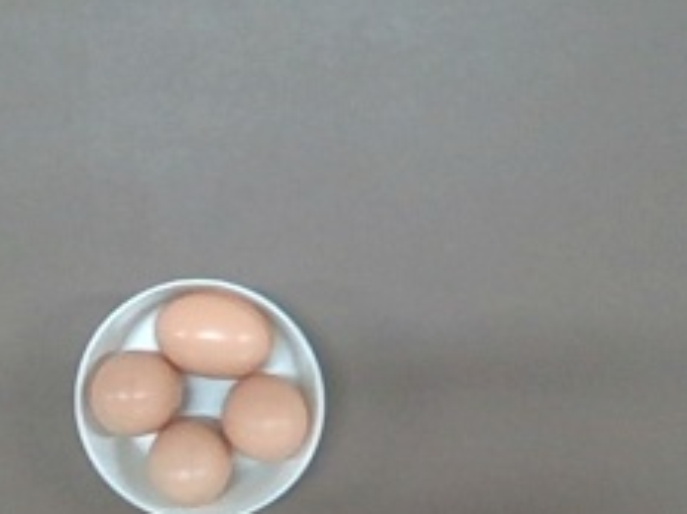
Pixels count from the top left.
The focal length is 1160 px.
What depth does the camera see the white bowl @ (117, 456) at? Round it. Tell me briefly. 0.57 meters from the camera.
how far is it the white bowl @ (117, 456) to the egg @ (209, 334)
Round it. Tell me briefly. They're about 0.08 meters apart.
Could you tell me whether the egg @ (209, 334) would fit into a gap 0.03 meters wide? no
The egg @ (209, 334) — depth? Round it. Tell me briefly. Depth: 0.55 meters.
